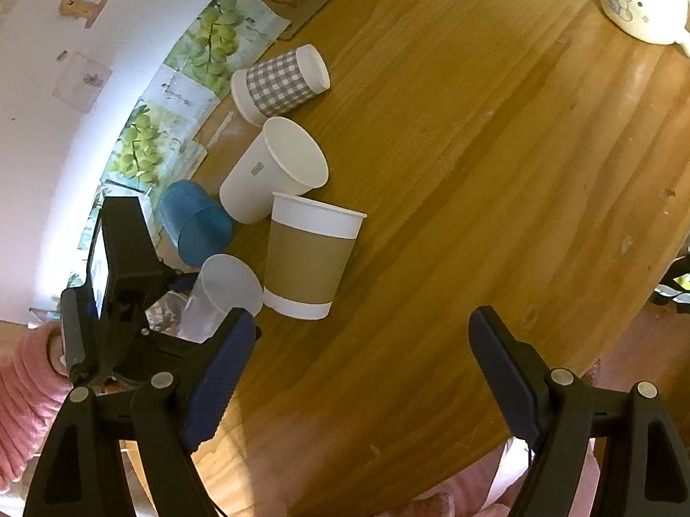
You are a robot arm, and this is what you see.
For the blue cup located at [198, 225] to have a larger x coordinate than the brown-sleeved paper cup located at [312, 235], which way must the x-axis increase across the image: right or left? Left.
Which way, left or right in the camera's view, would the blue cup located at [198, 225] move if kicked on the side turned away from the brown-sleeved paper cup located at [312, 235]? Right.
